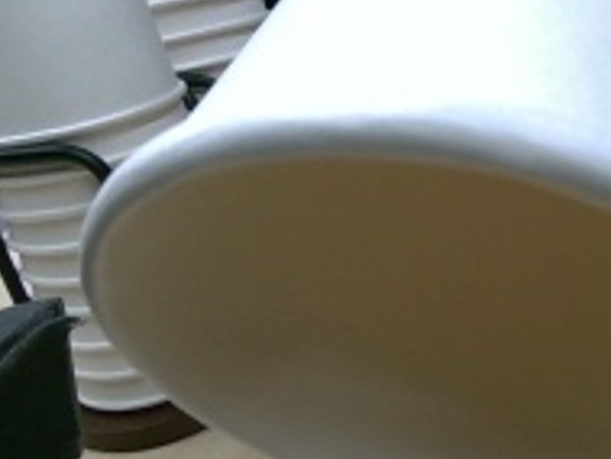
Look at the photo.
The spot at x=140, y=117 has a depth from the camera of 26.5 centimetres.
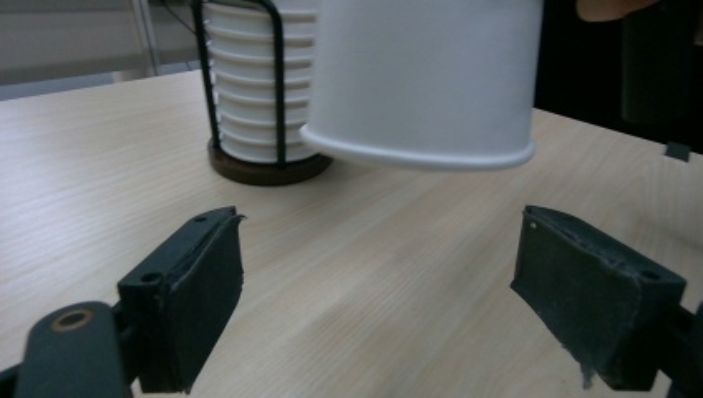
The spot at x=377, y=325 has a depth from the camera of 17.6 centimetres.
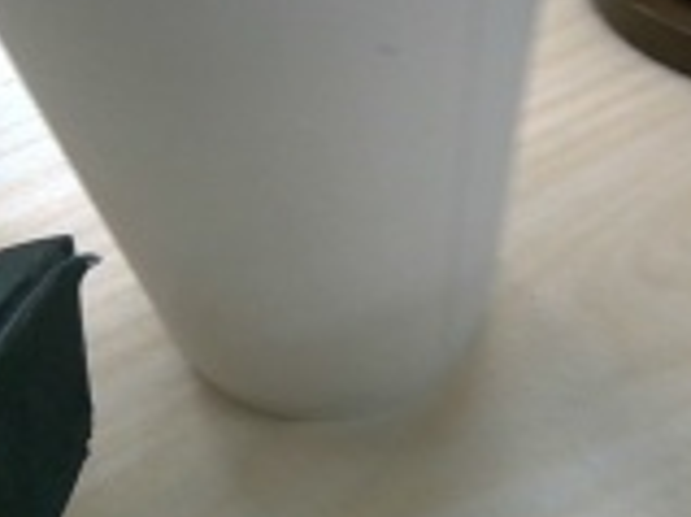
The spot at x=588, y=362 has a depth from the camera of 16.2 centimetres.
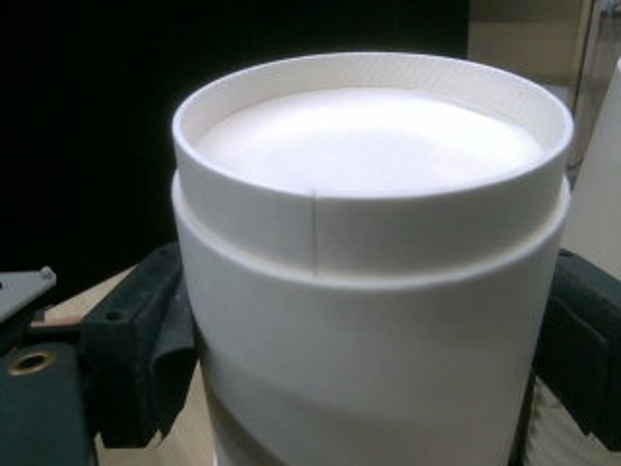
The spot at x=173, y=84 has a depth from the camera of 77.9 centimetres.
